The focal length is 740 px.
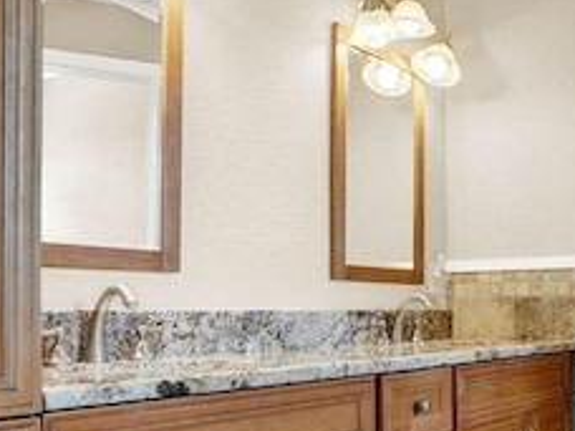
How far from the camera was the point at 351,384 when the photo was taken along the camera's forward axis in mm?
1729

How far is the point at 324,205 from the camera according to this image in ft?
8.68

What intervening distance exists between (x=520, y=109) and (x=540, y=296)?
0.77 metres

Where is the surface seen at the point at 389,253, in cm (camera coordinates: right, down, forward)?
(40, 15, 287)

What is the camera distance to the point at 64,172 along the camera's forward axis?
202 centimetres

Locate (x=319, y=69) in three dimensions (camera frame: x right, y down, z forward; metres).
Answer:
(0.13, -0.50, 2.69)

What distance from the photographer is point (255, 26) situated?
8.18 ft

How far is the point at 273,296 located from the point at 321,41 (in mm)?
920

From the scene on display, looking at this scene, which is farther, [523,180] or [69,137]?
[523,180]

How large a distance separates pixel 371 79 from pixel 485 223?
0.75 meters

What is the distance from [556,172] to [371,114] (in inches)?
29.9

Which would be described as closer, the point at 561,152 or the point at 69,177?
the point at 69,177

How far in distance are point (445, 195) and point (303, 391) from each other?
68.7 inches

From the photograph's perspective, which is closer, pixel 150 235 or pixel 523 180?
pixel 150 235

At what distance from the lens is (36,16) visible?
130 cm

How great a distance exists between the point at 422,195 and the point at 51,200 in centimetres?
152

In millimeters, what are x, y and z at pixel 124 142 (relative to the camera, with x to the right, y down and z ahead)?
(-397, -177, 2117)

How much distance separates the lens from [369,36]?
2791mm

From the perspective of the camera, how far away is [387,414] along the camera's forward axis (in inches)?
71.4

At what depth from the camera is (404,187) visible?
2964 millimetres

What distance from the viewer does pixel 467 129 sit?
3.13m
